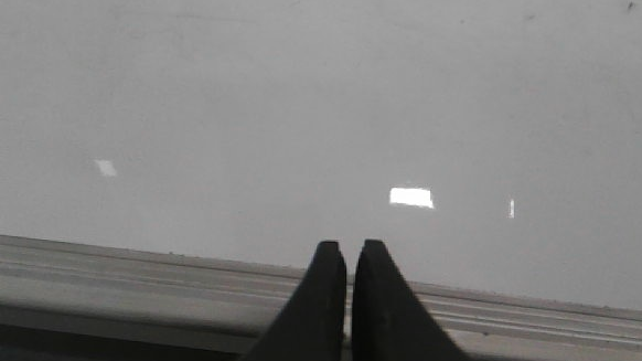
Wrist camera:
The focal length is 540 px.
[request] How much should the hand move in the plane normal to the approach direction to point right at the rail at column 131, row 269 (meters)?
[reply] left by 0.066 m, down by 0.028 m
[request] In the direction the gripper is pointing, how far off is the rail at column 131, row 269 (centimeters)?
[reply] 4.4 cm
